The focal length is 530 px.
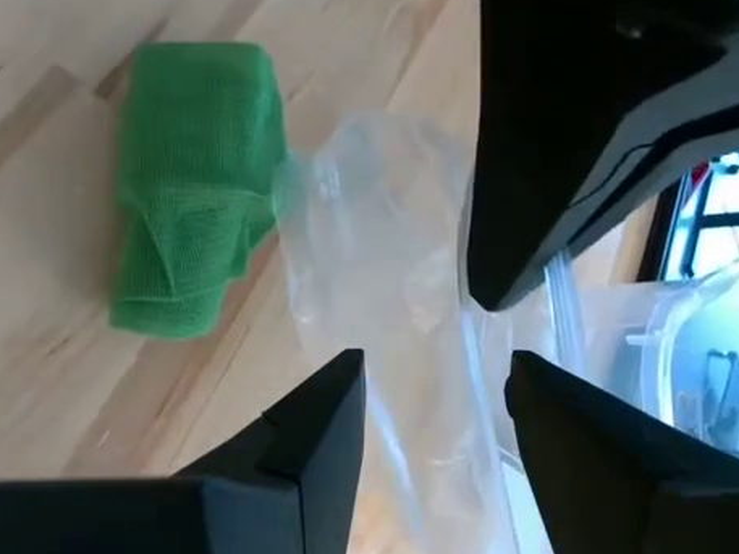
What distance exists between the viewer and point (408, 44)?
0.323m

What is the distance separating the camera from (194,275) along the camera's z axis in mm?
195

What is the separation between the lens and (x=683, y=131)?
101 mm

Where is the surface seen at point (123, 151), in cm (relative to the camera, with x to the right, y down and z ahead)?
(-9.2, -4.7, 20.0)

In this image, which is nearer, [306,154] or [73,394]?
[73,394]

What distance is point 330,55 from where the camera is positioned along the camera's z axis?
28.5cm

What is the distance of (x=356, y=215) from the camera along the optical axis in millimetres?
300

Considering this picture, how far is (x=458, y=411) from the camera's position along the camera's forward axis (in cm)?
35.2

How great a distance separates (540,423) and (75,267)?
187 mm

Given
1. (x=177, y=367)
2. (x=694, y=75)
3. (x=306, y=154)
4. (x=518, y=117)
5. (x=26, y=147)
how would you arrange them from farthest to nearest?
(x=306, y=154) → (x=177, y=367) → (x=26, y=147) → (x=518, y=117) → (x=694, y=75)

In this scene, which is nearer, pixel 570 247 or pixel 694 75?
pixel 694 75

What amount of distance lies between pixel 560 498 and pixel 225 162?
6.56 inches

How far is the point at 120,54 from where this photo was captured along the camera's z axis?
0.216 metres

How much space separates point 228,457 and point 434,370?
0.941ft

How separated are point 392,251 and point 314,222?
0.208 ft

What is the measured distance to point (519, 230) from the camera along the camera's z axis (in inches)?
4.32

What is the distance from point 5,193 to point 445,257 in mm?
239

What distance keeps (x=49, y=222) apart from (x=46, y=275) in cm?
2.0

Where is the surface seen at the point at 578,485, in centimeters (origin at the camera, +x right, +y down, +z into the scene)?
(3.0, 3.0, 7.4)

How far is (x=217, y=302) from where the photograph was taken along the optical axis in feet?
0.684

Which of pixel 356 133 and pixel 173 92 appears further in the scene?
pixel 356 133

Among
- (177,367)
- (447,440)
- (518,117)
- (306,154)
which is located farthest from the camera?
(447,440)

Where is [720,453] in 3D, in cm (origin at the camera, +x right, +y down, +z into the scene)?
(4.4, 2.2, 6.3)
